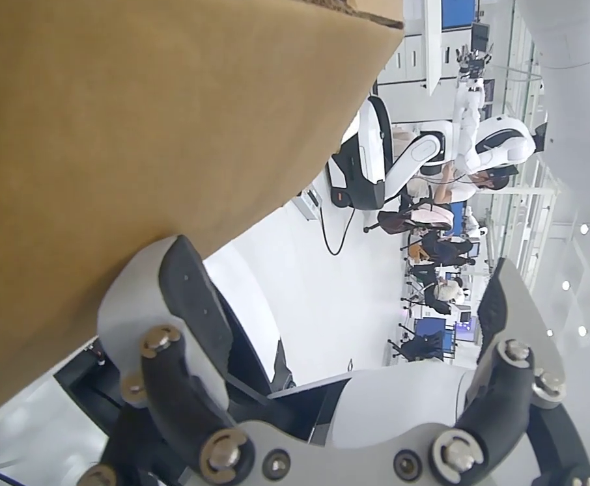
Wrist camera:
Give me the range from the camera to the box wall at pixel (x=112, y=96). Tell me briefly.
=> The box wall at pixel (x=112, y=96) sits 6.4 centimeters from the camera.
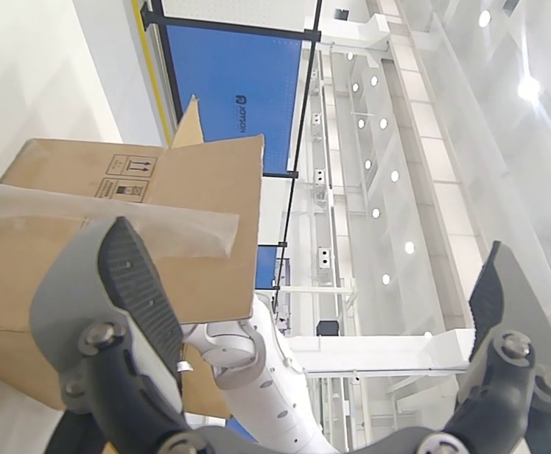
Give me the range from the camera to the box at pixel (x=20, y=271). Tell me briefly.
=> The box at pixel (x=20, y=271) sits 32.8 centimeters from the camera.
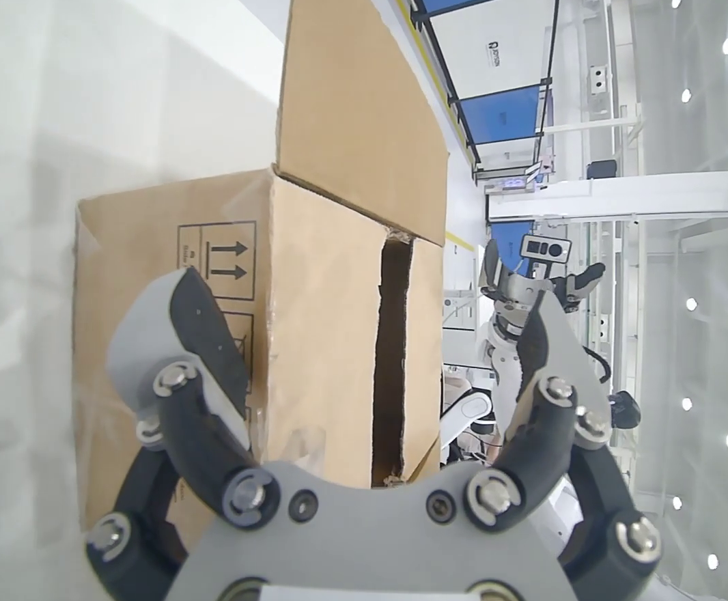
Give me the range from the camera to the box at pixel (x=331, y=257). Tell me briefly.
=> The box at pixel (x=331, y=257) sits 16.1 centimeters from the camera.
